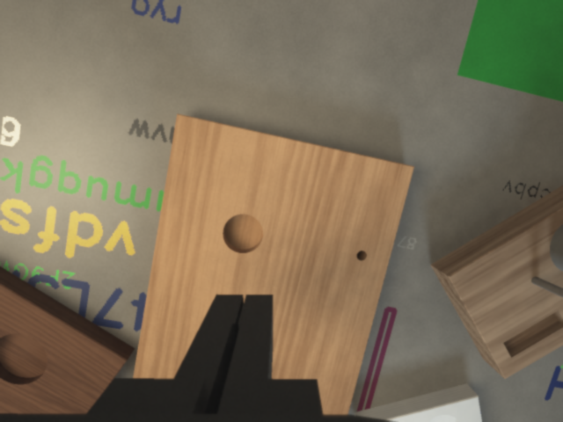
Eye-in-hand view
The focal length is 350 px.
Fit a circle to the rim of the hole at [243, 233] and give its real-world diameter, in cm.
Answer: 2
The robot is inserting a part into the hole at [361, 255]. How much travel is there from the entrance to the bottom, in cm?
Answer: 1
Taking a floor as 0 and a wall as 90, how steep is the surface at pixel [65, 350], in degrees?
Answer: 0
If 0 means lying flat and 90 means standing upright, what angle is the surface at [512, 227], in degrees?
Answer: 90
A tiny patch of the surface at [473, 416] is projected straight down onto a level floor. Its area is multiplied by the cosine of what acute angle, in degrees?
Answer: 0
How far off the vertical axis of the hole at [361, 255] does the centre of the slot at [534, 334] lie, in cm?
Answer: 10
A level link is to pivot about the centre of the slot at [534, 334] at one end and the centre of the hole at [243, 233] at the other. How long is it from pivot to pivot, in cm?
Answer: 16
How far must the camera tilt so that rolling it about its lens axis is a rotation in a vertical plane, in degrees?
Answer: 80
